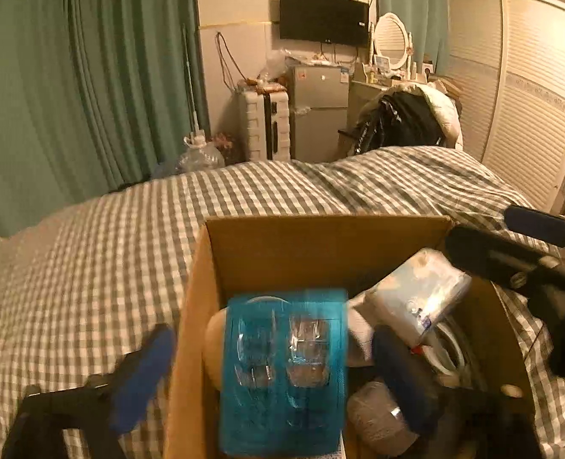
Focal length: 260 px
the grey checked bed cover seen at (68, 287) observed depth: 26 centimeters.
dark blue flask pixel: Not found.
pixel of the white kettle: Not in this picture.
